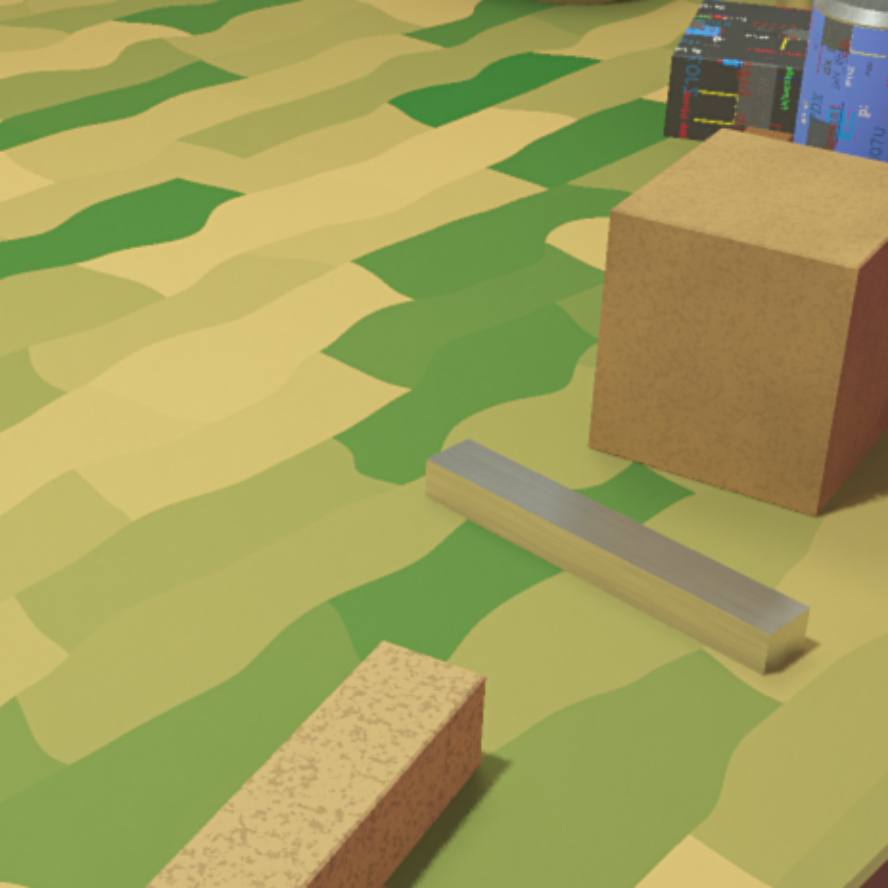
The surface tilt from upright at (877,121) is 0 deg.
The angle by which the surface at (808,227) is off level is 0 deg.
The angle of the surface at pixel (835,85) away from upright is 0 deg.
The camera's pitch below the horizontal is 30 deg.
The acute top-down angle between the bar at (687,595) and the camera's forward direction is 48 deg.
